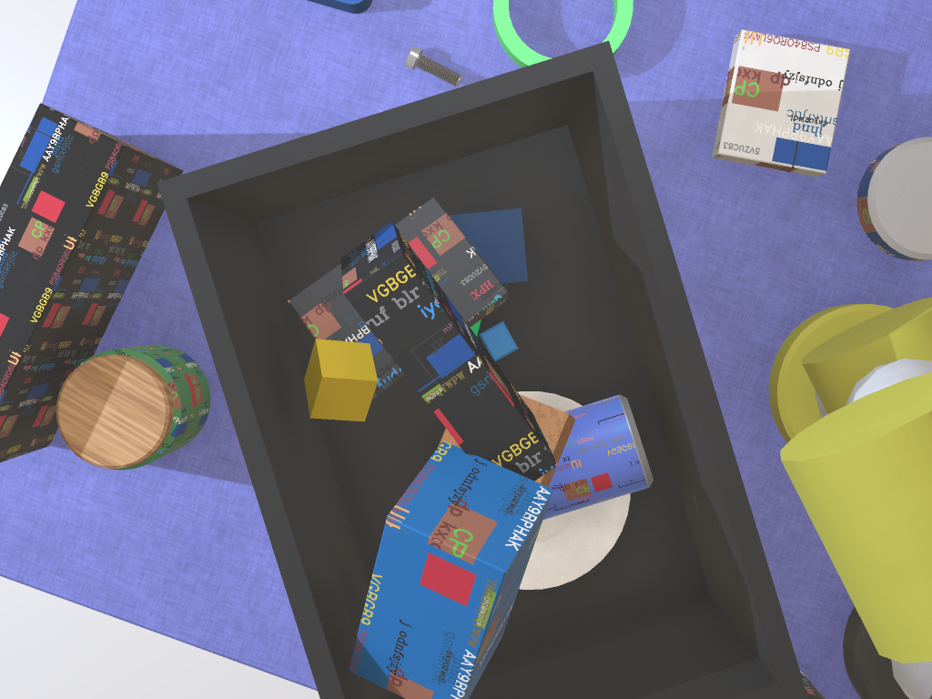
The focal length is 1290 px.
The block at (x=497, y=241) appears at a camera distance of 87.5 cm.
The surface at (x=146, y=398) sits 81.8 cm from the camera.
The camera sees the box at (x=447, y=576) at a depth of 67.7 cm.
